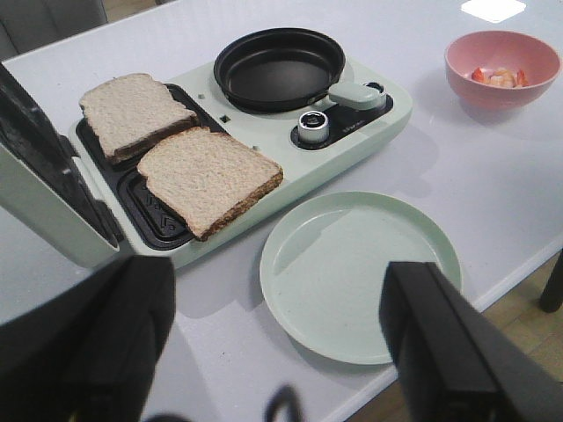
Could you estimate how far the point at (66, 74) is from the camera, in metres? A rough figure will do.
0.72
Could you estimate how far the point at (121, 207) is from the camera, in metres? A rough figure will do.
0.43
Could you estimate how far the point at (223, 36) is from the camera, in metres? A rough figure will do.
0.76
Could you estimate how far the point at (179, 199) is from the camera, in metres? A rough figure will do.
0.41
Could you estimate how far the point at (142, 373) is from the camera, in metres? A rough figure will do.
0.09
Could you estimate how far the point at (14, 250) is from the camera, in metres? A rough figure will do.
0.48
